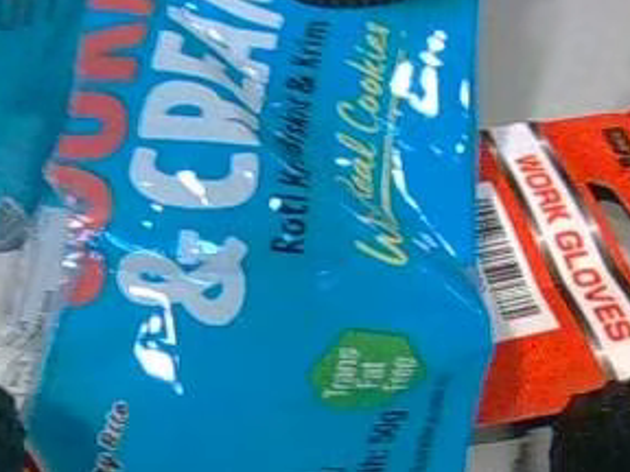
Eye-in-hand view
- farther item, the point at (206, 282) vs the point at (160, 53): the point at (160, 53)
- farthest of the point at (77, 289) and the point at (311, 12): the point at (311, 12)
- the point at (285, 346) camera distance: 4.2 inches
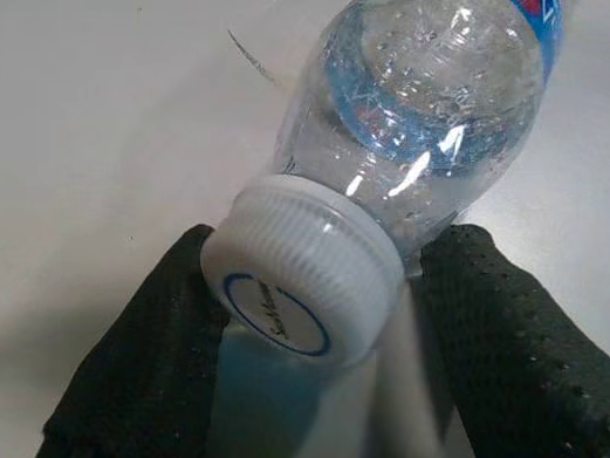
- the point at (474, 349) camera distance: 3.0 inches
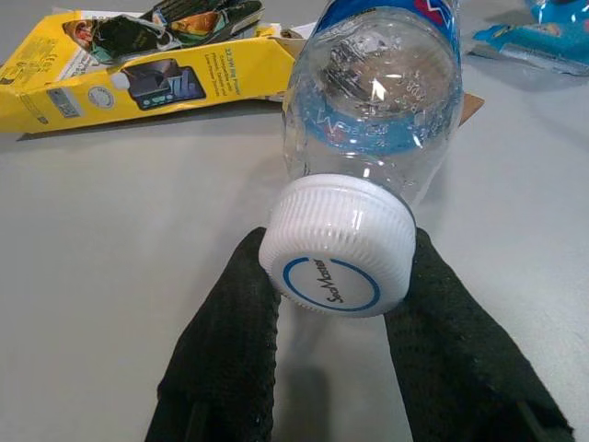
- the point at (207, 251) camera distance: 6.2 inches
